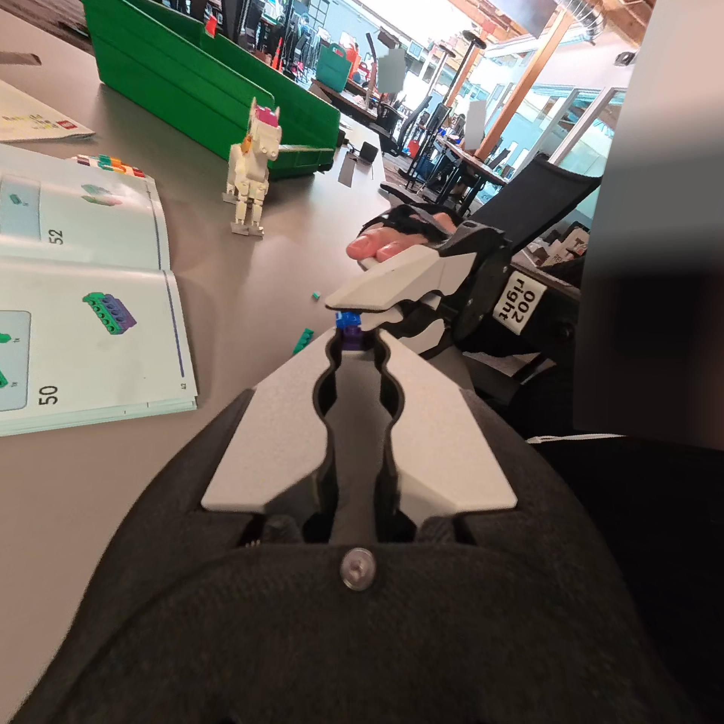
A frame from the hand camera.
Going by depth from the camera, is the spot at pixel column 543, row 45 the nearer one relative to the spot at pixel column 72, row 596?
Nope.
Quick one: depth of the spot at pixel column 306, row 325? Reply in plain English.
The distance from the camera to the spot at pixel column 306, row 325 comes out to 269mm.
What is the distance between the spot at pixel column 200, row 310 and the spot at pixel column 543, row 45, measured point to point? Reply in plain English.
The distance separating the spot at pixel column 200, row 310 and the spot at pixel column 543, row 45 is roughly 6502mm.
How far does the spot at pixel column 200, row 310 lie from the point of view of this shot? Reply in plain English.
The distance from the camera to the spot at pixel column 200, row 310 is 227mm.
